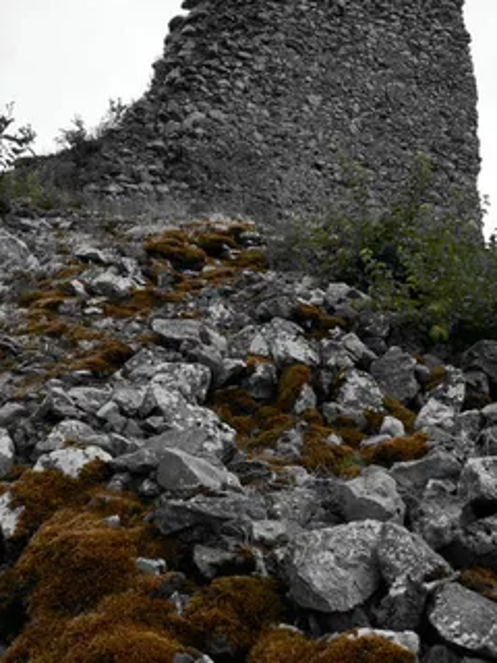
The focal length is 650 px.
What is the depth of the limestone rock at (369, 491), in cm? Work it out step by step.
Endpoints: (332, 496), (402, 497)
Actual span ≈ 34.1 cm
Span in pixels = sqrt((402 - 332)^2 + (497 - 496)^2) = 70 px
Distance = focal length * actual span / span in pixels = 650 * 34.1 / 70 = 316.6 cm
